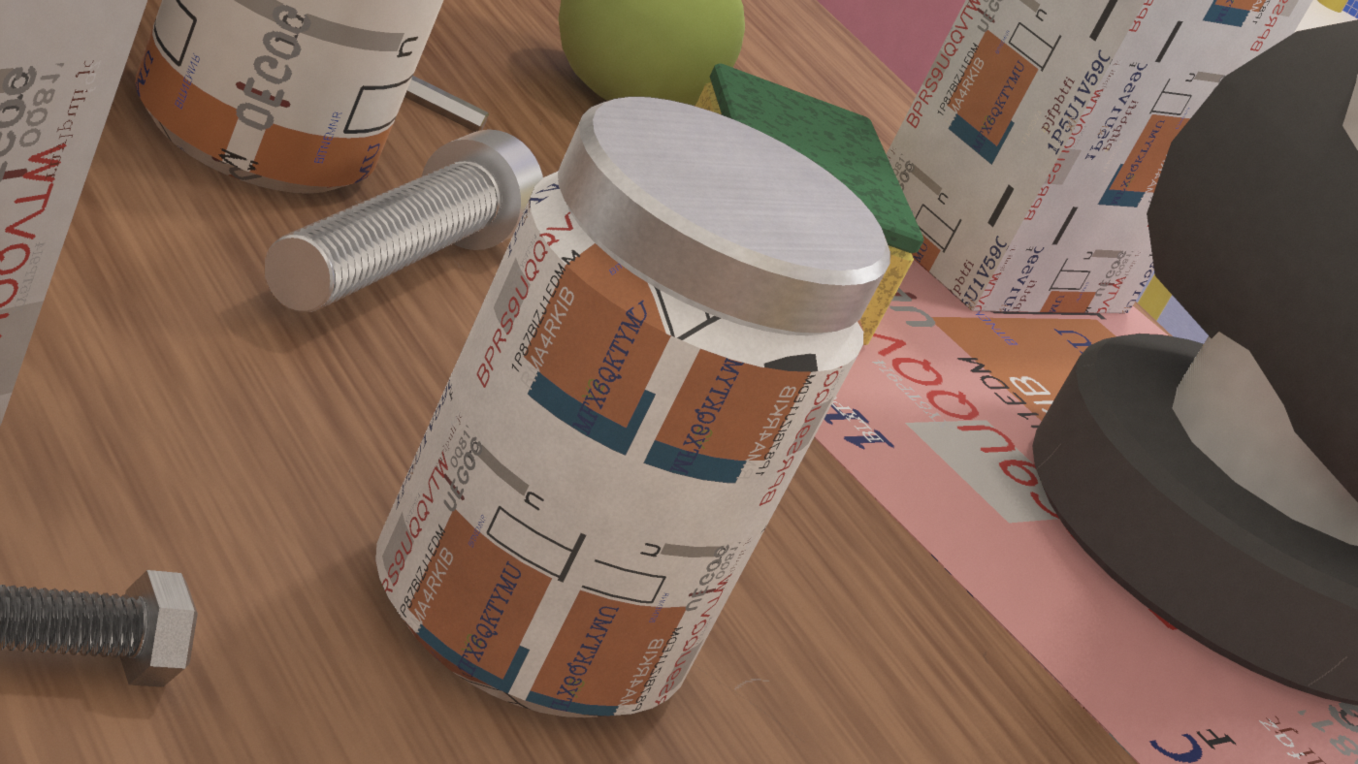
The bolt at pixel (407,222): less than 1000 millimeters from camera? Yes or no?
Yes.
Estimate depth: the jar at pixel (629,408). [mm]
438
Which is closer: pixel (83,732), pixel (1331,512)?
pixel (83,732)
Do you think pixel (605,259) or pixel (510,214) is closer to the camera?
pixel (605,259)
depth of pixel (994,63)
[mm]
756
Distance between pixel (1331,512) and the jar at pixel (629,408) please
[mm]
273
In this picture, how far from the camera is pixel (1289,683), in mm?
627
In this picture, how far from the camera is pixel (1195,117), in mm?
660
